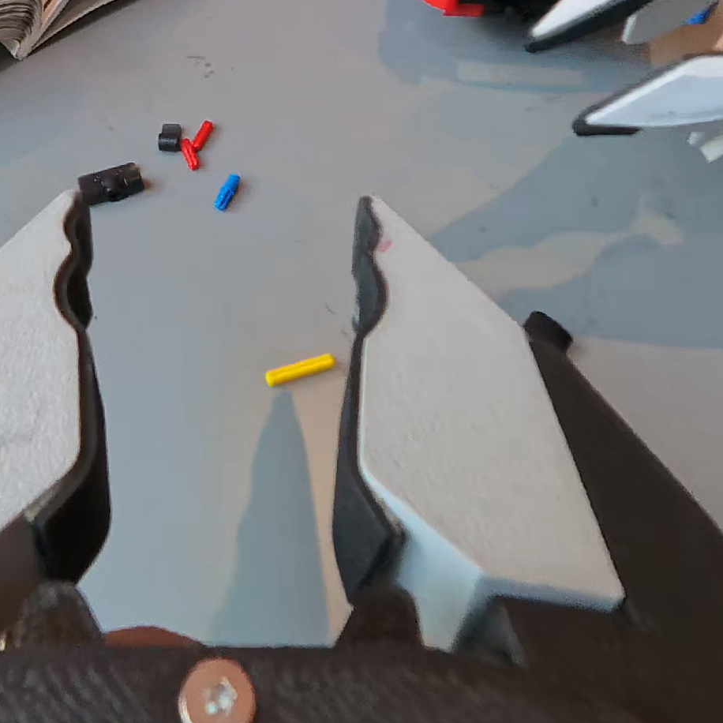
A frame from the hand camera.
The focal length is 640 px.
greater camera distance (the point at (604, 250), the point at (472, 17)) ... The point at (472, 17).
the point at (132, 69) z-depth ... 26.0 cm.
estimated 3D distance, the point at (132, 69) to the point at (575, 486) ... 26.5 cm.
